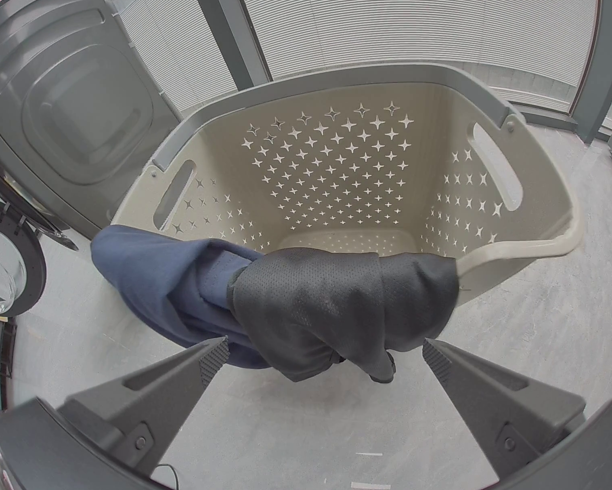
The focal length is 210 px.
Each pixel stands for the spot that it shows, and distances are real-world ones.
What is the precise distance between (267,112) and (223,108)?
2.50 inches

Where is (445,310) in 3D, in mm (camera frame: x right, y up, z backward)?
(75, -36, -97)

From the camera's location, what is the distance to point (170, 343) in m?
0.482

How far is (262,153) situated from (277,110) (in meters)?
0.080

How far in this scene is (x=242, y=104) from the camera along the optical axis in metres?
0.250

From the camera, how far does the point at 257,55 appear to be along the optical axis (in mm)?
577

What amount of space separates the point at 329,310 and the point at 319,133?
0.862 feet

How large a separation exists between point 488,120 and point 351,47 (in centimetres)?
71.8

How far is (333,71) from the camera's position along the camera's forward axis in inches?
8.13

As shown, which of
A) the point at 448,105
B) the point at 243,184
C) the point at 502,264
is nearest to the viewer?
the point at 502,264

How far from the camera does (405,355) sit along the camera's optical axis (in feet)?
1.115

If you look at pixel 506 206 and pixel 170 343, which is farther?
pixel 170 343

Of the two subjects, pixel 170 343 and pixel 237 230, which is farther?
pixel 170 343

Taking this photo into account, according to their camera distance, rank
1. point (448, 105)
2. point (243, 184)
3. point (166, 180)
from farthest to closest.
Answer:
1. point (243, 184)
2. point (166, 180)
3. point (448, 105)

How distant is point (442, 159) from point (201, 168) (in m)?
0.352

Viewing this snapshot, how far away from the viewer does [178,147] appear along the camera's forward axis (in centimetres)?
24.7

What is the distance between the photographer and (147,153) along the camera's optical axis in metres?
0.404

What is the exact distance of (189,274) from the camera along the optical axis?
12.7 centimetres

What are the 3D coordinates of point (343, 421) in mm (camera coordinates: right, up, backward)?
(63, -324, -312)

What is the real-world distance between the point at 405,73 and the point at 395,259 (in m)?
0.236

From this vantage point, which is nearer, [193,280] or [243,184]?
[193,280]

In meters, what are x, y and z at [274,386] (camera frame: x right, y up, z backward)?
(-0.066, -0.284, -0.376)

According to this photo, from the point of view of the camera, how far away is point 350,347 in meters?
0.122
